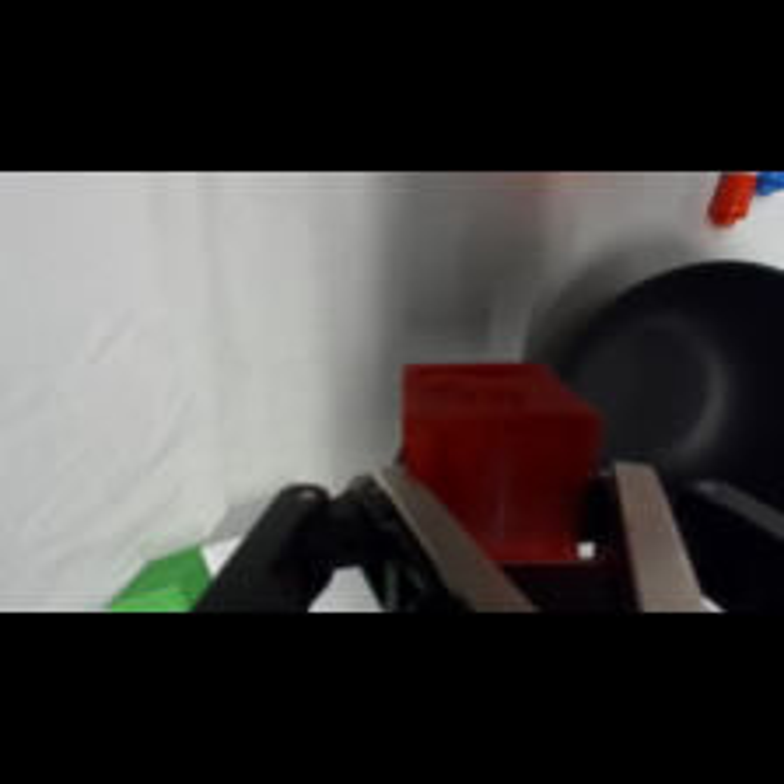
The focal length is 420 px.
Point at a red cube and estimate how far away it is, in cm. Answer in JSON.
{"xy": [509, 449], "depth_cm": 11.4}
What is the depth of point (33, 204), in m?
0.279
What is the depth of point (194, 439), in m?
0.313
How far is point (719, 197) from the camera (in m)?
0.264
